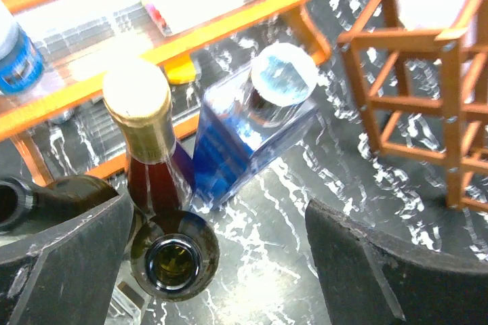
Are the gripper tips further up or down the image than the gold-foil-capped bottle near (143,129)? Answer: down
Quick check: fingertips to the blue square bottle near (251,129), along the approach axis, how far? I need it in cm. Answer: 4.4cm
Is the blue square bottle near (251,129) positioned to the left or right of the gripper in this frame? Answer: right
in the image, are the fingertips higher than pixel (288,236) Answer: yes
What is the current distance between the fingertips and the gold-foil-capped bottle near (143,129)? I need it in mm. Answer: 50mm
